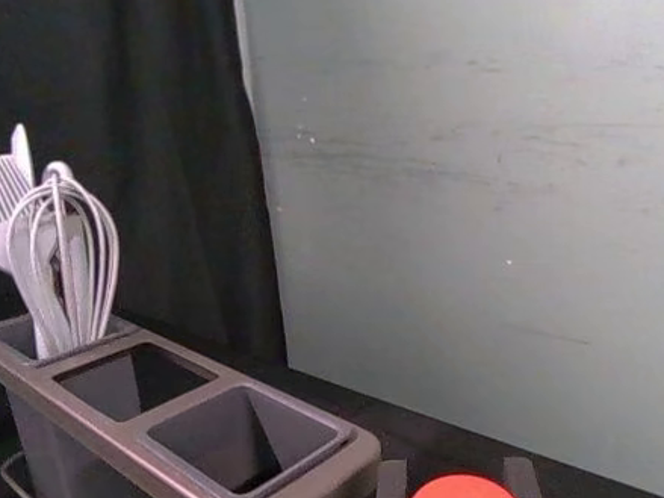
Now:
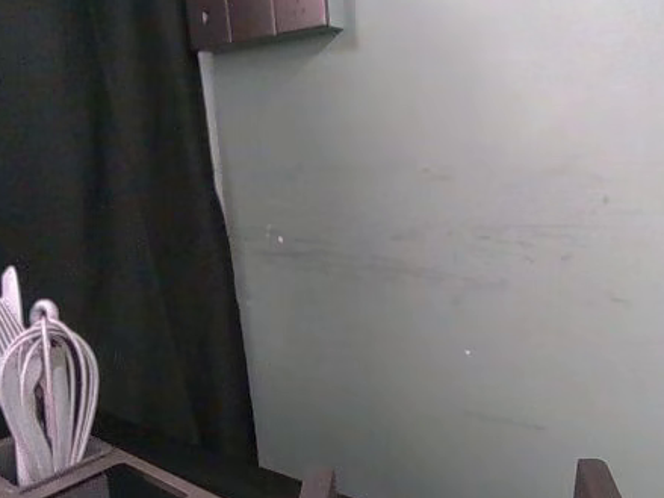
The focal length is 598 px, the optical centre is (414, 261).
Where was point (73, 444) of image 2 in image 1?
[93, 320]
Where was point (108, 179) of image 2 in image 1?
[131, 69]
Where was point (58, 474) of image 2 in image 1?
[77, 350]
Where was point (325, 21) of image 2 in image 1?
out of view
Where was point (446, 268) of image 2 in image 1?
[490, 171]
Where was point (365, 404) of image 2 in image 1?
[397, 315]
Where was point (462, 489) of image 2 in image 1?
[494, 402]
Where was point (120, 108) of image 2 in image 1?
out of view
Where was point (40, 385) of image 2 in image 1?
[56, 256]
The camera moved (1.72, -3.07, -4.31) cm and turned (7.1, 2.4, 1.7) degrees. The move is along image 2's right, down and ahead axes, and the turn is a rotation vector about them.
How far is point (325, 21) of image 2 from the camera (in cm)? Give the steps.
Match in image 1: out of view, so can't triangulate
Estimated depth ≈ 75.5 cm
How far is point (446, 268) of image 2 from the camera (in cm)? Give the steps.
Match in image 1: (490, 171)
Lens distortion: small
With the camera's turn undone = (490, 171) rotated by (-7.1, -2.4, -1.7) degrees = (462, 244)
Disparity in y = 244 − 268 = -24 px
Pixels from centre = 244 − 261 = -17 px
Depth = (focal length × move down − pixels from centre × move ahead) / disparity = (598 × (-3.07) − (-17) × (-4.31)) / (-24) = (-1835.86 − 73.27) / (-24) = -1909.13 / (-24) = 79.5 cm
